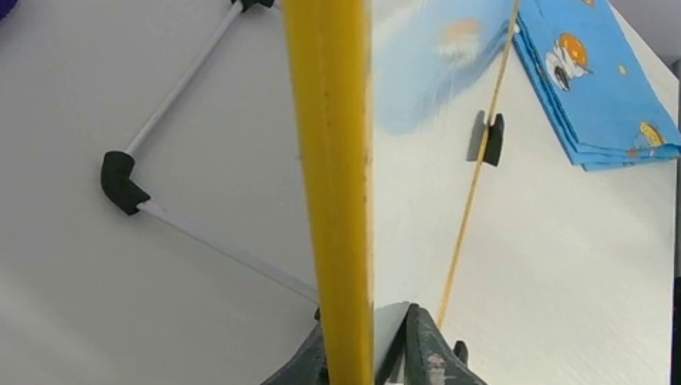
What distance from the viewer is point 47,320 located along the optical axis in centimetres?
20.5

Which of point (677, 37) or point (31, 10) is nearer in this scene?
point (31, 10)

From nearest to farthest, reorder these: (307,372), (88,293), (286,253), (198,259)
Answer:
(307,372)
(88,293)
(198,259)
(286,253)

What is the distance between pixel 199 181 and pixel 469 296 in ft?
0.499

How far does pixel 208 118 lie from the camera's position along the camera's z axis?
0.283m

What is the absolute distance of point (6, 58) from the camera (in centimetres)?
24.4

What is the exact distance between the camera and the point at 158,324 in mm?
224

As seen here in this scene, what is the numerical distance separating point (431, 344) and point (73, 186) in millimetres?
169

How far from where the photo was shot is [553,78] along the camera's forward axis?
48.3cm

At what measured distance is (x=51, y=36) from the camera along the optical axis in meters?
0.260

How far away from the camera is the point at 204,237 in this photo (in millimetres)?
251

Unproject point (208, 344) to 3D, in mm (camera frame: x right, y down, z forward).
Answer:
(-49, 57, 230)

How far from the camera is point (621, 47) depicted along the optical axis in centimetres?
58.9

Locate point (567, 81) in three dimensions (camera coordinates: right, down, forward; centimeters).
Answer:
(18.5, -9.0, 49.6)

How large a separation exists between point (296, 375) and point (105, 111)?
0.625 ft

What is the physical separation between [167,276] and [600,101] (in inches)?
16.25

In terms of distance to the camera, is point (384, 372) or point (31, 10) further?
point (31, 10)

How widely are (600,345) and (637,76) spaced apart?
32.0 centimetres

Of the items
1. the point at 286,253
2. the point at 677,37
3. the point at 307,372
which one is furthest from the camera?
the point at 677,37

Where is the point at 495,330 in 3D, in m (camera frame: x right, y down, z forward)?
(0.083, 0.074, 0.320)

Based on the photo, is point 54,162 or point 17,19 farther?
point 17,19

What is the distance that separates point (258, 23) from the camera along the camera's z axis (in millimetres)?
333

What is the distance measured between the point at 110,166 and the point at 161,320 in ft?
0.201
